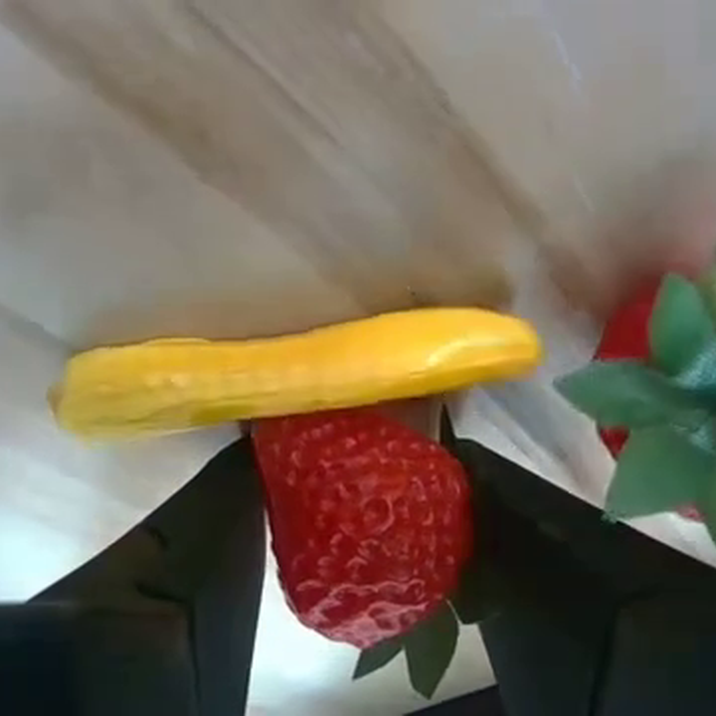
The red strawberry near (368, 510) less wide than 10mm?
no
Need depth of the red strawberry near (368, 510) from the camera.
81mm
